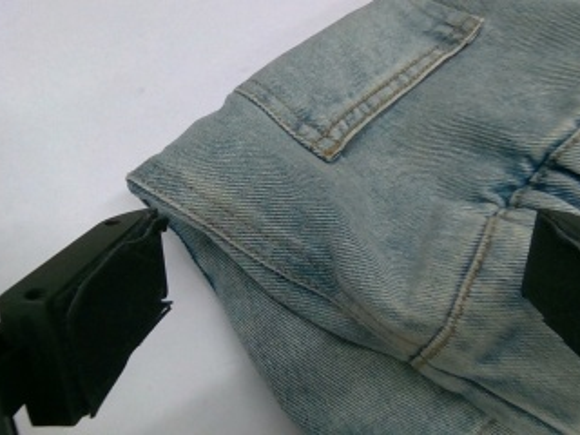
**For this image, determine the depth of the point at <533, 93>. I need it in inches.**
5.2 in

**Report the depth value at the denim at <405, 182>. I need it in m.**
0.135 m

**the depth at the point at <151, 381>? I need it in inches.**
5.6 in

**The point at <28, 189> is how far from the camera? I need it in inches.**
7.0 in

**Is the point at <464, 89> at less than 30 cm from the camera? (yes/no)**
yes

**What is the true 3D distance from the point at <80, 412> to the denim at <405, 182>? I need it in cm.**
11.0 cm

